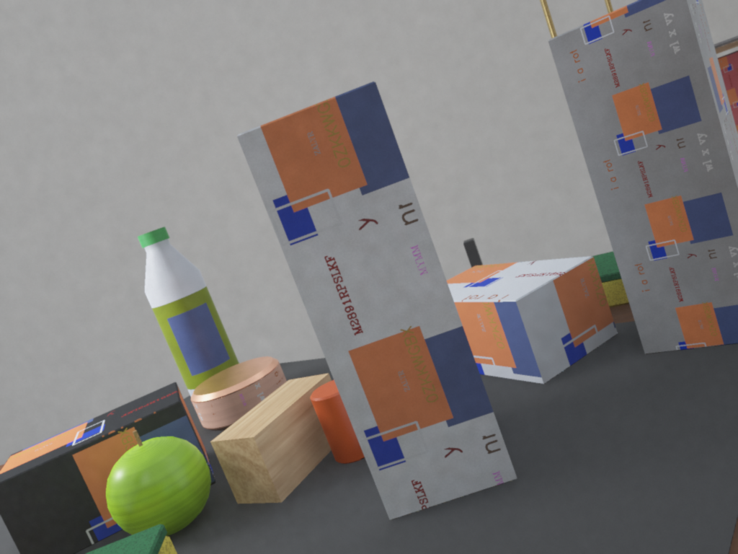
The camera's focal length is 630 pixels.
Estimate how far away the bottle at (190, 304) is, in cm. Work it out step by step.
Actual size ≈ 6.0 cm
Opposite edges: (156, 319), (211, 295)
Size in pixels = sqrt((211 - 156)^2 + (319 - 295)^2) = 60 px
Distance from the camera = focal length * actual size / size in pixels = 630 * 6.0 / 60 = 63.0 cm
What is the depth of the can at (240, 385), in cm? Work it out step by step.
Actual size ≈ 8.3 cm
Opposite edges: (199, 417), (276, 359)
Size in pixels = sqrt((276 - 199)^2 + (417 - 359)^2) = 96 px
Distance from the camera = focal length * actual size / size in pixels = 630 * 8.3 / 96 = 54.5 cm
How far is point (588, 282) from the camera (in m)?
0.425
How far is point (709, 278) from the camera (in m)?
0.356
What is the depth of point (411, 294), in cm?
29.4
